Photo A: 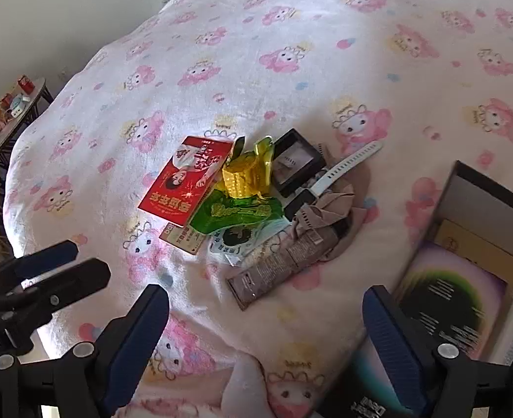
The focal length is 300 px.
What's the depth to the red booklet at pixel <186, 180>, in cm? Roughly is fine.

Approximately 41 centimetres.

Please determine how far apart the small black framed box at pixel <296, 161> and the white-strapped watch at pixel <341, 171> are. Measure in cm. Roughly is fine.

The distance is about 6 centimetres.

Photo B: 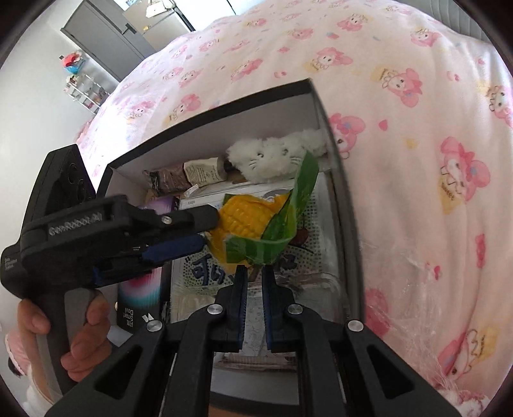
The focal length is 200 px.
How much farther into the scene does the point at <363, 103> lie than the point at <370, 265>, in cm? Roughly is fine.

5 centimetres more distance.

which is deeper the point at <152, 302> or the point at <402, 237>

The point at <152, 302> is farther.

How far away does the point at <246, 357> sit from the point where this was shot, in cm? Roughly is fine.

It's roughly 13 centimetres from the lens.

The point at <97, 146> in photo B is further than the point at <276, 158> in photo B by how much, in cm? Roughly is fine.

Roughly 39 centimetres.

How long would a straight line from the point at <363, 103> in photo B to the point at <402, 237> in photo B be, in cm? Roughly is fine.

Roughly 18 centimetres.

